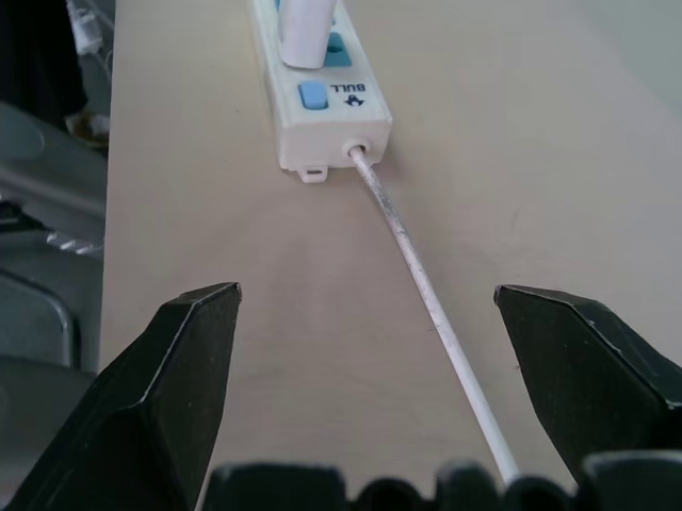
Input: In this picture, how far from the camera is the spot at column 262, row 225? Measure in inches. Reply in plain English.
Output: In camera coordinates, the spot at column 262, row 225 has a depth of 8.0 inches.
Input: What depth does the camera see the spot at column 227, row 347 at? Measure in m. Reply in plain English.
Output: The range from the camera to the spot at column 227, row 347 is 0.092 metres.
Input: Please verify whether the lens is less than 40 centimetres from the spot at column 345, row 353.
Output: Yes
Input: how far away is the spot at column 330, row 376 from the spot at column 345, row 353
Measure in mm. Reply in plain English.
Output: The spot at column 345, row 353 and the spot at column 330, row 376 sit about 12 millimetres from each other.
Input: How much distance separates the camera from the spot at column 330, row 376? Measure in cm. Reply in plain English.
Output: From the lens, the spot at column 330, row 376 is about 16.9 centimetres away.
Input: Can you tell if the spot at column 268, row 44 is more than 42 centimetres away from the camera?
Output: No
